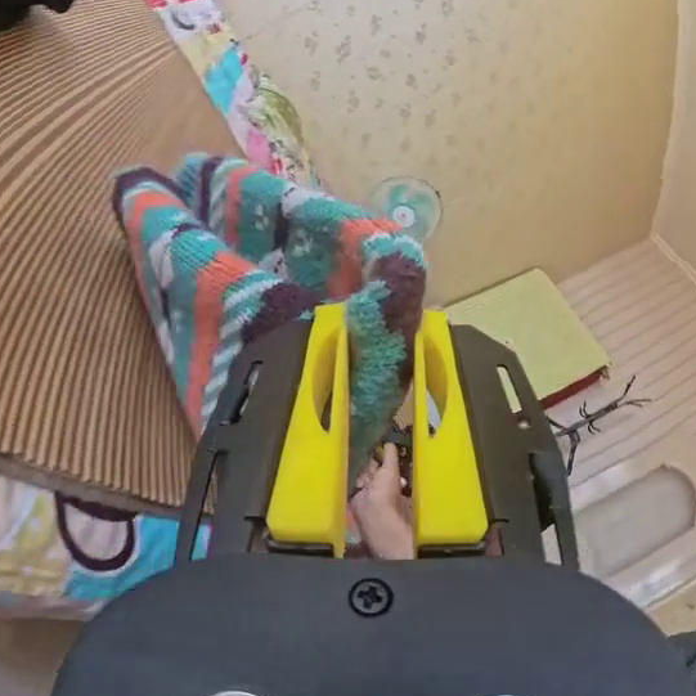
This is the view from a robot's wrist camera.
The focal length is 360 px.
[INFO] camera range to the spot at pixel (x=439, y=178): 2.23 meters.
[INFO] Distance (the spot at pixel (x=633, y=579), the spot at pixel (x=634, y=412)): 1.44 meters.
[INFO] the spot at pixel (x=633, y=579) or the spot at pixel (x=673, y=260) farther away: The spot at pixel (x=673, y=260).
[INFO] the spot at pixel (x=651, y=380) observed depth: 2.53 meters.
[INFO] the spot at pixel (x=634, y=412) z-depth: 2.52 meters.
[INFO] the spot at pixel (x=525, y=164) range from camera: 2.19 meters.
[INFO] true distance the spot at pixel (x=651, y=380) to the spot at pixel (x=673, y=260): 1.45 meters.
